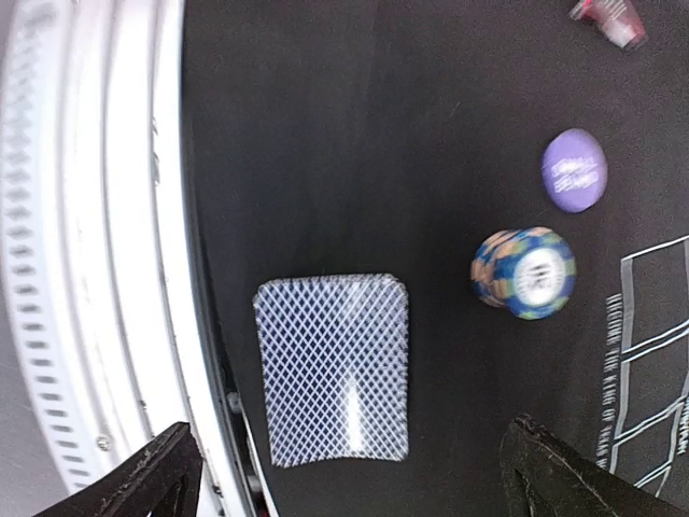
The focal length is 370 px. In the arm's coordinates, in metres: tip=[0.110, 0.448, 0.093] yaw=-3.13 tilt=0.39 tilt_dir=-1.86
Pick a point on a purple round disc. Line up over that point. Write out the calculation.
Purple round disc: pixel (575, 167)
Where the gripper would land: (328, 349)
Gap right in the picture: about 0.152 m
Gap up in the picture: about 0.097 m
Picture right, in the arm's axes = (cos(yaw), sin(yaw)) = (cos(-3.13), sin(-3.13)) = (-1.000, -0.012)
Picture up, in the arm's axes = (-sin(yaw), cos(yaw)) = (0.012, -1.000)
Move = gap right * picture right + gap up * picture up = 0.152 * (-1.000, -0.012) + 0.097 * (0.012, -1.000) = (-0.151, -0.099) m
Goal = tip + move = (0.110, 0.448) + (-0.151, -0.099) = (-0.041, 0.349) m
Distance to move = sqrt((-0.151)^2 + (-0.099)^2) = 0.181 m
Lined up to begin with (within 0.02 m)? 0.181 >= 0.02, so no
